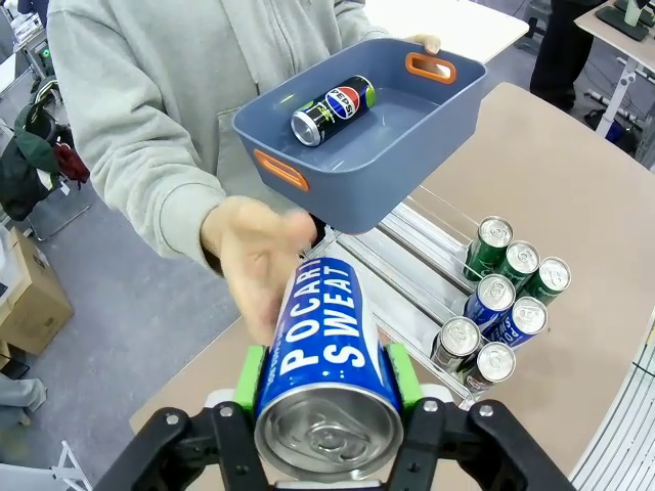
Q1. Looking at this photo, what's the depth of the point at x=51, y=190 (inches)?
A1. 67.8 in

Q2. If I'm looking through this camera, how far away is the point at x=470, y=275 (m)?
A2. 0.580 m

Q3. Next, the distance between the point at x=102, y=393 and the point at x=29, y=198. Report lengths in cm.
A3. 121.2 cm

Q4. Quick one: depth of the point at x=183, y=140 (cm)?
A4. 44.9 cm

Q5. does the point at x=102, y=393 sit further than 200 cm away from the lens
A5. No

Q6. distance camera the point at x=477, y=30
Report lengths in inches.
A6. 40.5 in

